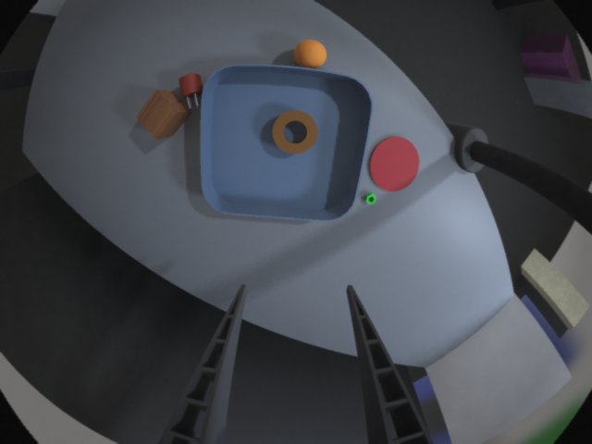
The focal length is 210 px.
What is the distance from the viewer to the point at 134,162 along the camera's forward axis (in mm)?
286

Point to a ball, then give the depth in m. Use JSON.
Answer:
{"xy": [310, 54], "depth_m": 0.199}

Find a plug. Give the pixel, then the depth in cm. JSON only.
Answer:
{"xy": [191, 88], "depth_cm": 21.6}

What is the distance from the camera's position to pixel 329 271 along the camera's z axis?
0.408 meters

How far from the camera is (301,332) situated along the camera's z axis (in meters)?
0.510

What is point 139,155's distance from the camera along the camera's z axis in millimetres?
282

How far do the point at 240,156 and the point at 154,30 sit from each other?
0.279m

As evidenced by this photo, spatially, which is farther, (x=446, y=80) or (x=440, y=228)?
(x=446, y=80)

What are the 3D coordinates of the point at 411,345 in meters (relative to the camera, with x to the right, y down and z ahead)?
(0.433, 0.464, 0.617)

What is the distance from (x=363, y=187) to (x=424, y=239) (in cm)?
19.0

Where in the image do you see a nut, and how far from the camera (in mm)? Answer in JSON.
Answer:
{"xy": [371, 201], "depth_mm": 335}

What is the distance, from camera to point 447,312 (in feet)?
1.753

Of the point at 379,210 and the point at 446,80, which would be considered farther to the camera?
the point at 446,80

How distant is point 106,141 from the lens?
259 millimetres

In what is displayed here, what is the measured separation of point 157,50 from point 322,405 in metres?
0.951

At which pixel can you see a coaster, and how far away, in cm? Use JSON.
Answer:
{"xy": [394, 164], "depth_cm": 30.7}

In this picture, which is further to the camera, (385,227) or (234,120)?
(385,227)

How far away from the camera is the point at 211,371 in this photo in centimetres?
6.6

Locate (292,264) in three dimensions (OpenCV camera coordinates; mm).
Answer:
(-6, 80, 396)

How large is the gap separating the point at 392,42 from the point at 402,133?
0.873m

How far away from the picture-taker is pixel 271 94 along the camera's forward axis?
0.255 m

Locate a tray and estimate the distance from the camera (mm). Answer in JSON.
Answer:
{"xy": [252, 153], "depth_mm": 294}

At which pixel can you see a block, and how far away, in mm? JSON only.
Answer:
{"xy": [163, 114], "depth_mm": 214}
